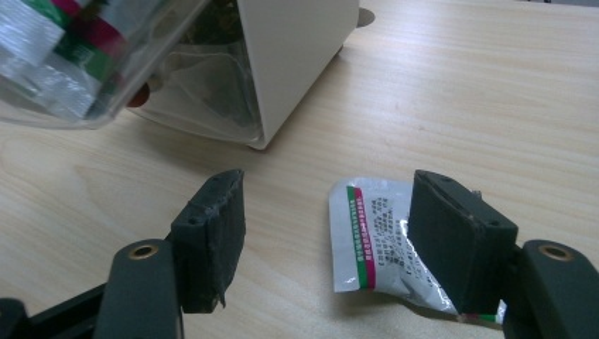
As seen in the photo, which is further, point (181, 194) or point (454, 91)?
point (454, 91)

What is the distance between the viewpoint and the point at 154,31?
3.44 inches

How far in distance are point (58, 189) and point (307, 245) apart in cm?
15.8

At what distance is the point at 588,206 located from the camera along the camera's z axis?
159mm

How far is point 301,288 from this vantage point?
14.2 cm

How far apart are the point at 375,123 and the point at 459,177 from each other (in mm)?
63

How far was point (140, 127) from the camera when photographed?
0.219m

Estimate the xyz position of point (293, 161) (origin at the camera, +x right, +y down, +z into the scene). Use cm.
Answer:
(-0.4, -0.5, 19.1)

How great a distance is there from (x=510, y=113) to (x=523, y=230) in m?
0.093

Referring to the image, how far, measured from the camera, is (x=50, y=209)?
179 millimetres

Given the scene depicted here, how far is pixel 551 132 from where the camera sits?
7.63 inches

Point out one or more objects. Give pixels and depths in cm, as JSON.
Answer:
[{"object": "counter", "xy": [495, 91], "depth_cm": 22.3}, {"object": "sachet", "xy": [379, 245], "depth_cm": 13.0}, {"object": "dispenser", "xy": [294, 64], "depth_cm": 17.1}]

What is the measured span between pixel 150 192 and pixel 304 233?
0.314 ft

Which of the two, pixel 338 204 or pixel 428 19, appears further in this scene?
pixel 428 19

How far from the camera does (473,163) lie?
182mm

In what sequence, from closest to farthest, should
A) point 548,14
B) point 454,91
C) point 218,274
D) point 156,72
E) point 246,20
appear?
point 218,274
point 246,20
point 156,72
point 454,91
point 548,14

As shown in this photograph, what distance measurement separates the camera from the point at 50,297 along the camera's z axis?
0.479ft

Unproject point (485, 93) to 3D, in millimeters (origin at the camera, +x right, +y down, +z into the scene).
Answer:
(135, -55, 221)
